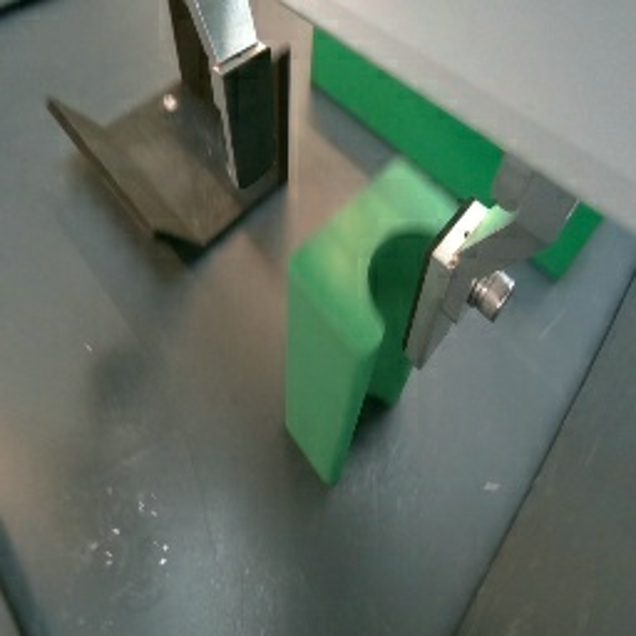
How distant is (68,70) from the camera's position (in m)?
0.32

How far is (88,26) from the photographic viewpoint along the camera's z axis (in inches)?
13.78

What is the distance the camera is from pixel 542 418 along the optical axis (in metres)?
0.21

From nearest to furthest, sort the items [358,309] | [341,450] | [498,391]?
[358,309] < [341,450] < [498,391]

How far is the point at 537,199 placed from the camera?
0.09 m

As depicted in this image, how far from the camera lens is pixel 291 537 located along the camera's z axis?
0.18 metres

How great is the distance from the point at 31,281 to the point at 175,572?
160mm

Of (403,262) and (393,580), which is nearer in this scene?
(403,262)

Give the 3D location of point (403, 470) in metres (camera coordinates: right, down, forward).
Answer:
(0.048, 0.059, 0.199)

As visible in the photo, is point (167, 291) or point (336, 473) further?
point (167, 291)

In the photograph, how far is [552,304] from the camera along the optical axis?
24.9cm

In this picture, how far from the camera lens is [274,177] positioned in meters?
0.27

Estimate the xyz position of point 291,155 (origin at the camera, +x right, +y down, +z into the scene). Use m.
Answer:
(-0.014, -0.092, 0.293)

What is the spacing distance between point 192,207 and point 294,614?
18.9 centimetres

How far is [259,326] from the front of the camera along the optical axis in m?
0.23

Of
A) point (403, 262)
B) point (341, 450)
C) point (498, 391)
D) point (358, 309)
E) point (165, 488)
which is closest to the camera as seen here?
point (358, 309)

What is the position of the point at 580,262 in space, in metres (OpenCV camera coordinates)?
(0.186, -0.029, 0.265)

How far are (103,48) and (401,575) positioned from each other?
0.38 m

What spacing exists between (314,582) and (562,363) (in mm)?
174

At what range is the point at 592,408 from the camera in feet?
0.66

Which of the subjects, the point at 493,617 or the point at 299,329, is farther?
the point at 493,617

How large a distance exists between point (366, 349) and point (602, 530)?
0.425ft

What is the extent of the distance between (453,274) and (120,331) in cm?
18.7
